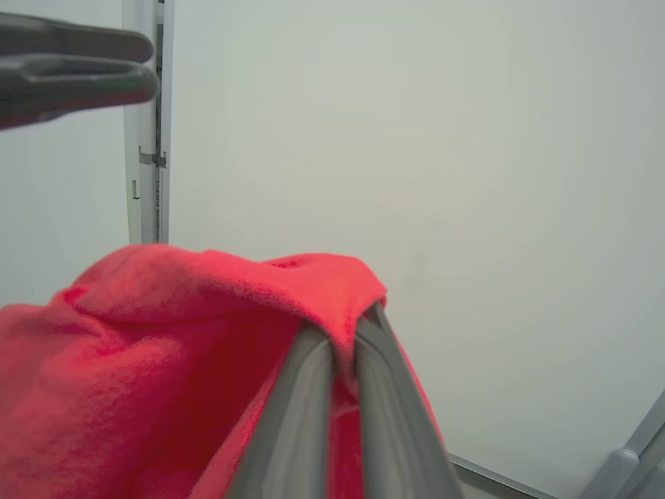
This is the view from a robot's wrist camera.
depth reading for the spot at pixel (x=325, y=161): 60 cm
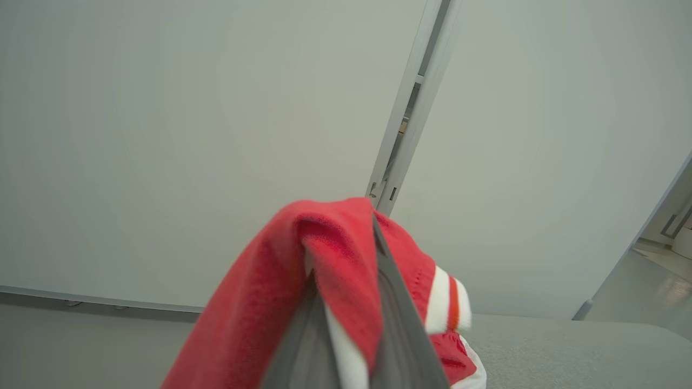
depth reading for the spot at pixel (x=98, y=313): 66 cm
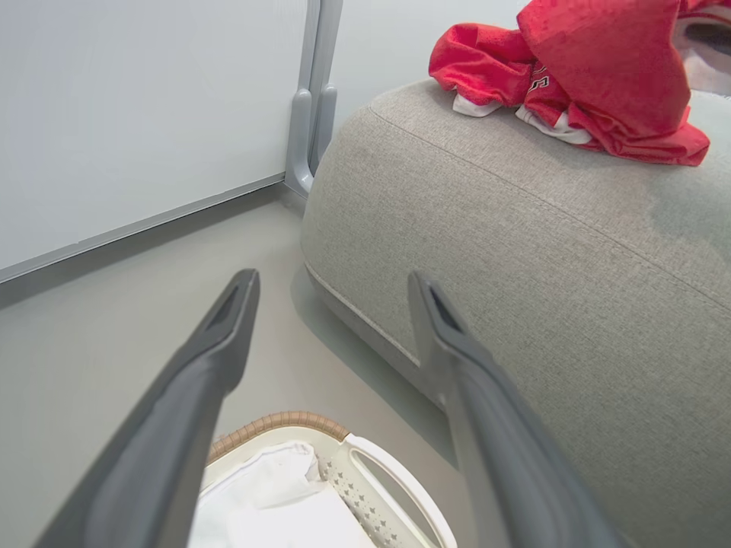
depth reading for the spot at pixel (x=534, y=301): 32 cm
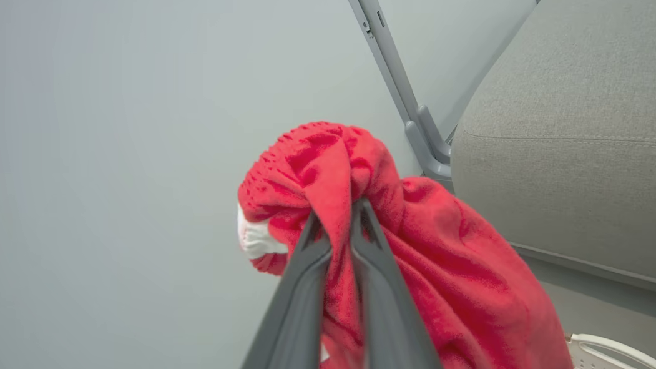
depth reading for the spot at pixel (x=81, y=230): 40 cm
